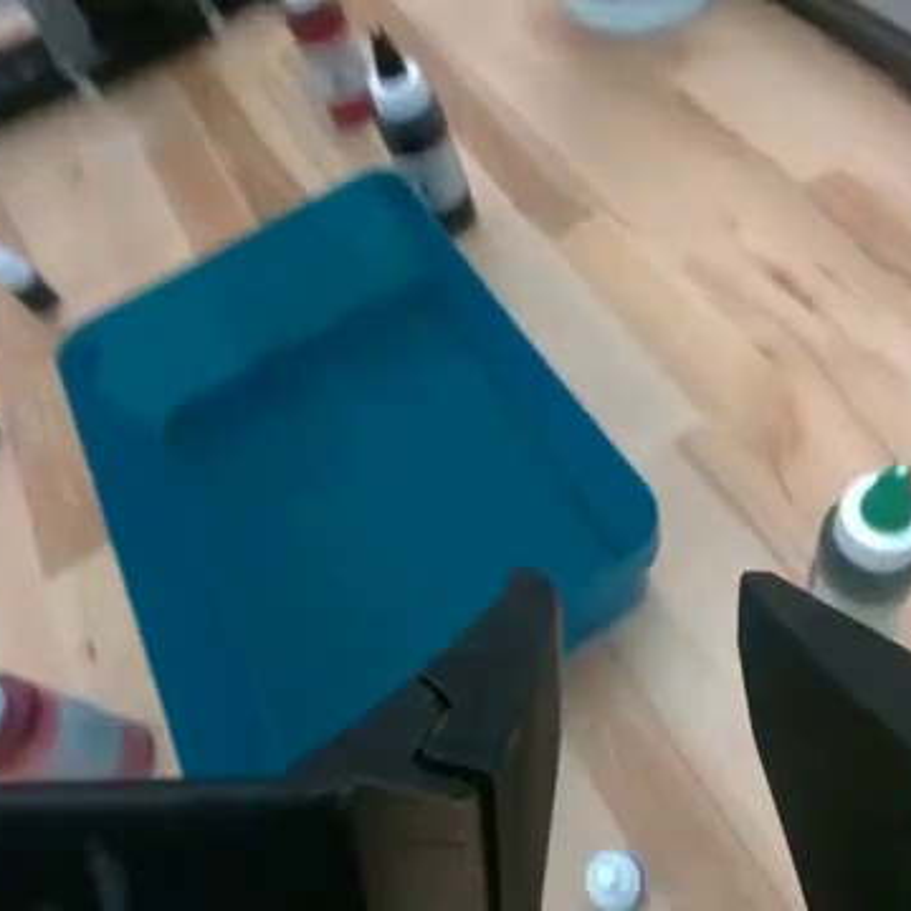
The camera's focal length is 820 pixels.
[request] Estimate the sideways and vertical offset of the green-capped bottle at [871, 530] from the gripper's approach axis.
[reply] right 79mm, down 51mm
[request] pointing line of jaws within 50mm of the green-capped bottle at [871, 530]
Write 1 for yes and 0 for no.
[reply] 0
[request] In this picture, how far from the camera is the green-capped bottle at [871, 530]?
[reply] 247mm
